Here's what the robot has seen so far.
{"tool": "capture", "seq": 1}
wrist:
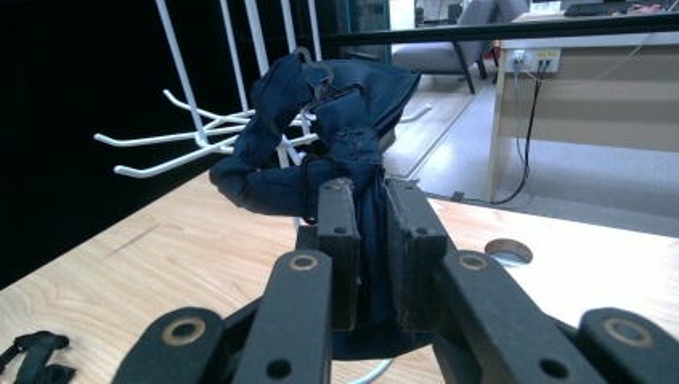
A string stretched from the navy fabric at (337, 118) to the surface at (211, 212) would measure 47.5cm.
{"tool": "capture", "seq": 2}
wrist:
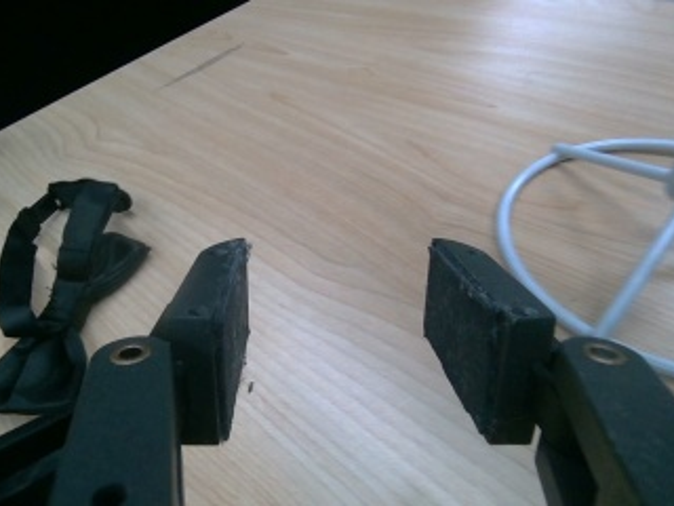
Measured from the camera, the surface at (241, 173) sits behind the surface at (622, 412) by 20.8cm.
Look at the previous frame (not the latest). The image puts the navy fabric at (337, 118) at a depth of 11.2cm.
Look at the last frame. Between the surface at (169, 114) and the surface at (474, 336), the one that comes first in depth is the surface at (474, 336).
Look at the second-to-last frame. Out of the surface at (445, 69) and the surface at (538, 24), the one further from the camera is the surface at (445, 69).
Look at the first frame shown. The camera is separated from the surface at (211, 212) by 53.9cm.
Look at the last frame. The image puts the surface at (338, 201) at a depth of 24.2cm.
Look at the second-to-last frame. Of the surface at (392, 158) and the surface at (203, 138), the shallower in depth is the surface at (203, 138).
